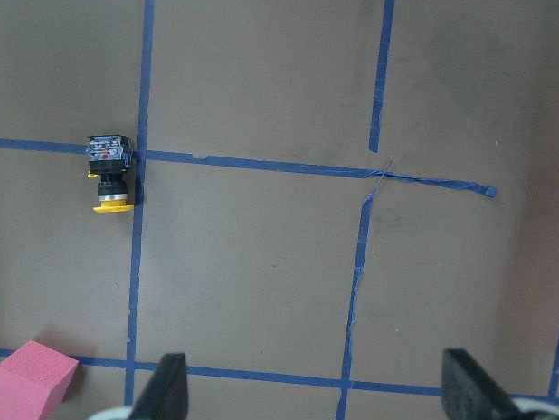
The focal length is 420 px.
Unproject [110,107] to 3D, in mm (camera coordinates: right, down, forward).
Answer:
(-176, -107, 438)

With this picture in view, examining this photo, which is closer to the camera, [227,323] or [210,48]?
[210,48]

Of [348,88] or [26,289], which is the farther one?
[26,289]

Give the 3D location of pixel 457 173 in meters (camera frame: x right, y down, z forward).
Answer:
(0.187, -0.039, 0.443)

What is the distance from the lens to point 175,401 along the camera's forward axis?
0.433 feet

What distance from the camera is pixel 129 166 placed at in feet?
1.414

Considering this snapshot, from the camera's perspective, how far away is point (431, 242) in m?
0.453

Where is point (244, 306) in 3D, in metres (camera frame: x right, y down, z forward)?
(-0.039, 0.106, 0.464)

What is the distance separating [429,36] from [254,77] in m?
0.182

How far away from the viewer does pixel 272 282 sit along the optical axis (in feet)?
1.511

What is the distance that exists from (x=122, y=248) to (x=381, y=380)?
324 mm

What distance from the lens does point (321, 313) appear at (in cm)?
46.4

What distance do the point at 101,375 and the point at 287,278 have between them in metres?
0.240

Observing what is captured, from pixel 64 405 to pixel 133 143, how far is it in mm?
312

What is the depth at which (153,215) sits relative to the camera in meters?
0.453

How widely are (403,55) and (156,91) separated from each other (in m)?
0.257

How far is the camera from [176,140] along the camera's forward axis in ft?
1.450

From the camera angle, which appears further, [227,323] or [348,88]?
[227,323]

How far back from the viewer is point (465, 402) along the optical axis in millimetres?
127

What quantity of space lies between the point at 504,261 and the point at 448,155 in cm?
13.2

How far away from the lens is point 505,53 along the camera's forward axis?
426mm
